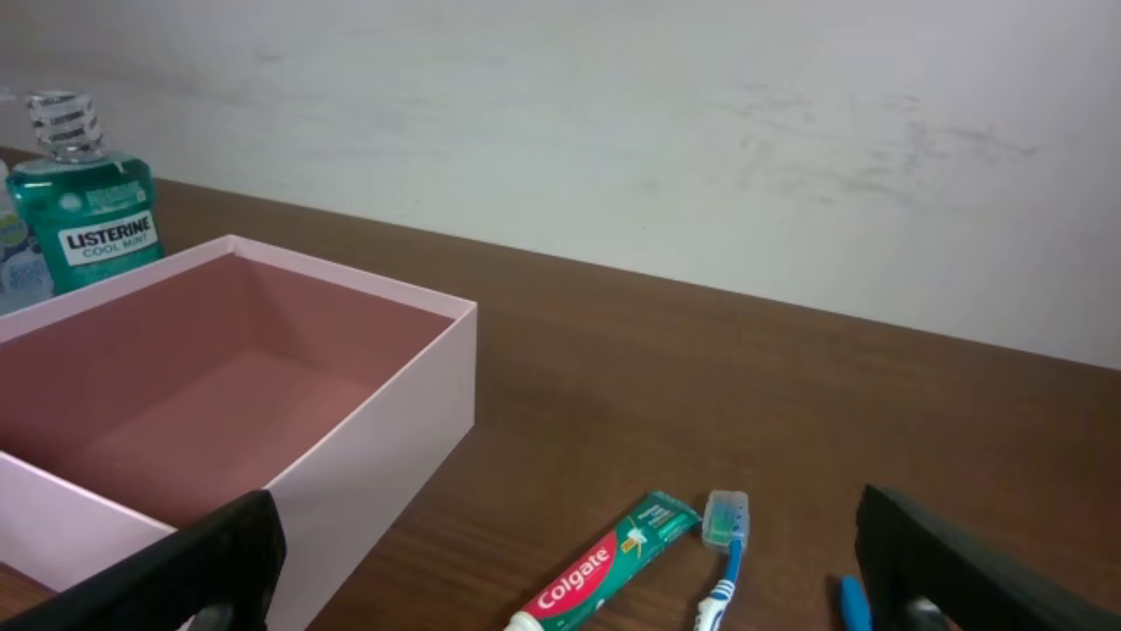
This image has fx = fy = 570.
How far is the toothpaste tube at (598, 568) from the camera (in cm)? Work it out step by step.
Real size ≈ 2.2 cm
Endpoints: (585, 553), (617, 590)
Size in pixels = √((617 - 585)² + (590 - 553)²) = 49 px
Depth = focal length · real size / size in pixels = 570 · 2.2 / 49 = 25.6 cm
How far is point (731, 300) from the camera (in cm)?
59.9
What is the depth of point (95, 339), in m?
0.319
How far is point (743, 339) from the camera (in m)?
0.527
